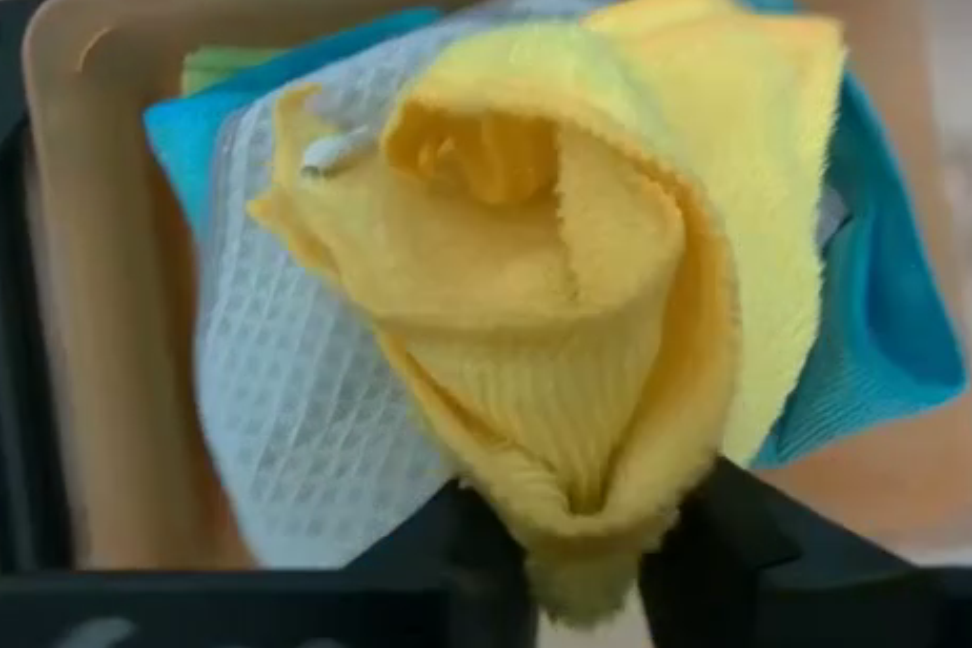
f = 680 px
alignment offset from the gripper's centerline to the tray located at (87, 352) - left 145 mm; down 28 mm
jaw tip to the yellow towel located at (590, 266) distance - 39 mm
